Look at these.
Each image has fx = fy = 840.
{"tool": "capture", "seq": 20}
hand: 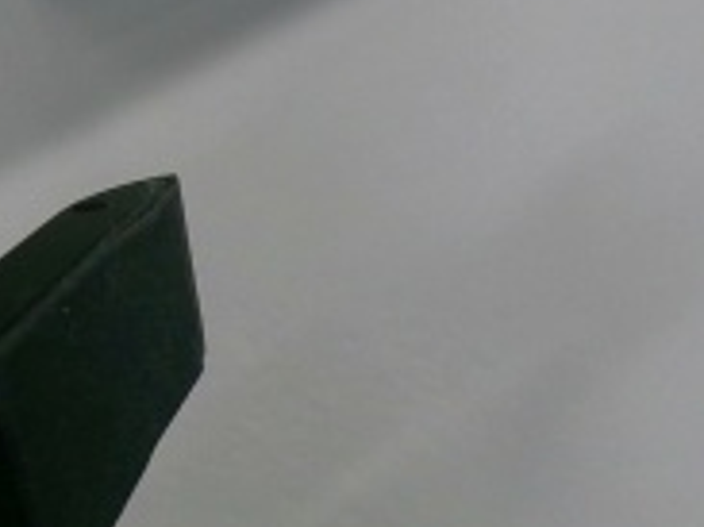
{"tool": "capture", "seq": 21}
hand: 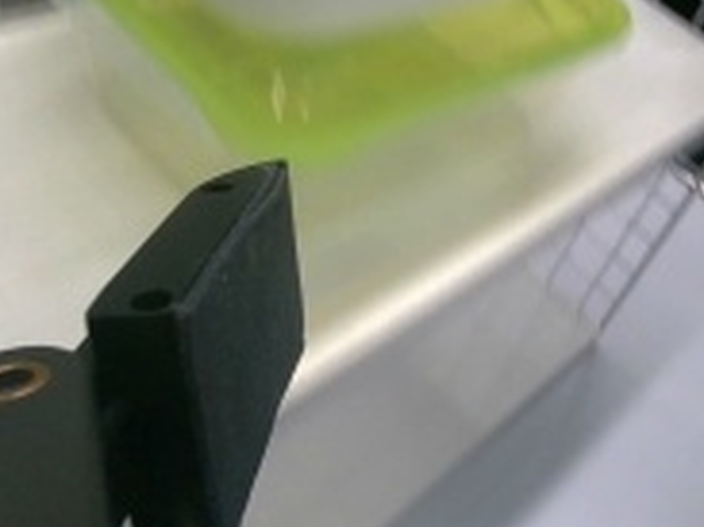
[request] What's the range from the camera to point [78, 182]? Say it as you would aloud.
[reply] twenty-three centimetres
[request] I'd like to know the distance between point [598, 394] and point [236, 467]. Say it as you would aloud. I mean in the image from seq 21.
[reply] forty-one centimetres
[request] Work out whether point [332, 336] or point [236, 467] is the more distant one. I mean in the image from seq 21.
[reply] point [332, 336]
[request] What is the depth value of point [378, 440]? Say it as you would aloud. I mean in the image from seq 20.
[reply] eighteen centimetres
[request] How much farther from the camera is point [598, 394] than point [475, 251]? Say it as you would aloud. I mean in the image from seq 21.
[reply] twenty-three centimetres
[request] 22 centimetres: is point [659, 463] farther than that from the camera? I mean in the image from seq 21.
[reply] yes
